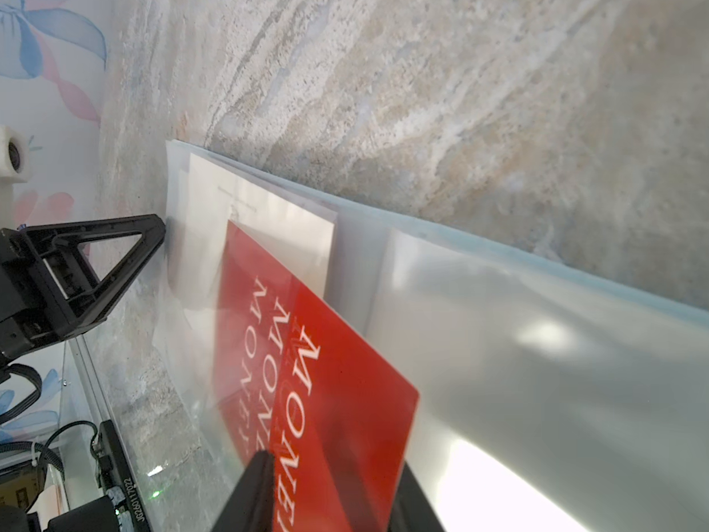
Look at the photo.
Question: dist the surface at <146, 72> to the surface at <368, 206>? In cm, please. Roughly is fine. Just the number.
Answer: 26

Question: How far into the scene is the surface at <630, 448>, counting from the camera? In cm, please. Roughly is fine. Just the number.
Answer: 10

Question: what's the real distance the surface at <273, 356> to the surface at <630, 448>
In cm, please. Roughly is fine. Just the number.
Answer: 10

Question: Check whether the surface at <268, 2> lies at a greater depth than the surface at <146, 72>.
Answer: no

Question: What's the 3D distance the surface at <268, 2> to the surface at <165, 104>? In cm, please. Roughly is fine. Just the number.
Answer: 13

